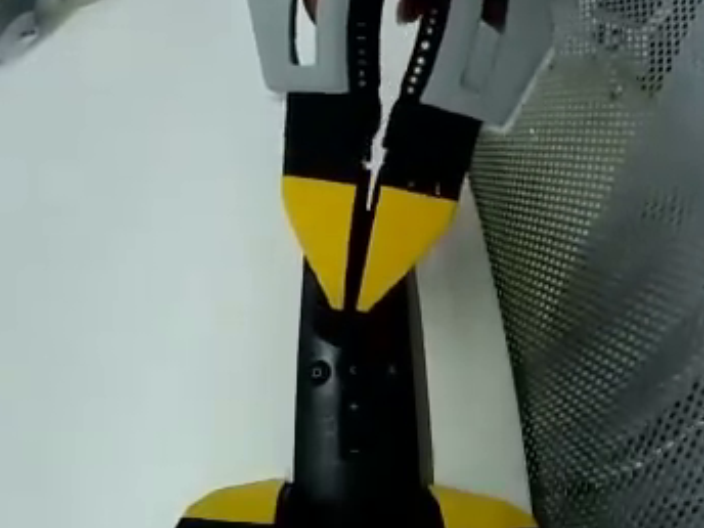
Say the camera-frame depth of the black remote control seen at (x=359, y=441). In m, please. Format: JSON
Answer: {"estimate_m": 0.118}
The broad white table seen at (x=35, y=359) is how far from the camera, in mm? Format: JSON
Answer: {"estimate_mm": 149}
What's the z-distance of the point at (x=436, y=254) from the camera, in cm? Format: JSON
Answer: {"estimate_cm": 17.5}
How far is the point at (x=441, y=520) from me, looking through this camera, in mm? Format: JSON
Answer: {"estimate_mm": 82}
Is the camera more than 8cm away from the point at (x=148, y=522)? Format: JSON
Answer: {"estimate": true}
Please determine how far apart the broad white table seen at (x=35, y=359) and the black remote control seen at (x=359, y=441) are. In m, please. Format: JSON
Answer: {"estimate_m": 0.144}
